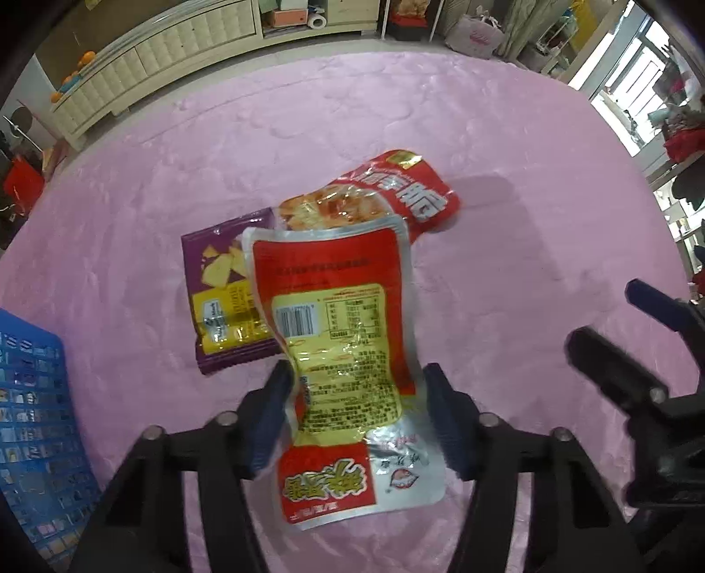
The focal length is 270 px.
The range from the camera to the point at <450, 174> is 6.3 in.
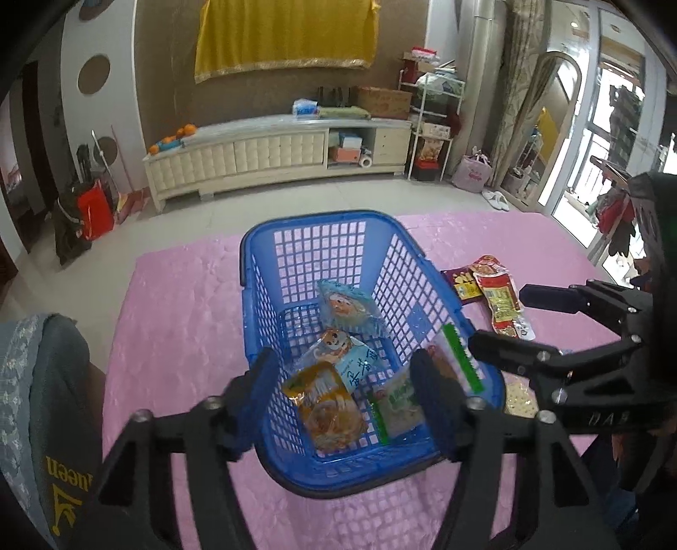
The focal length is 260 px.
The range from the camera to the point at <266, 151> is 50.0 in.
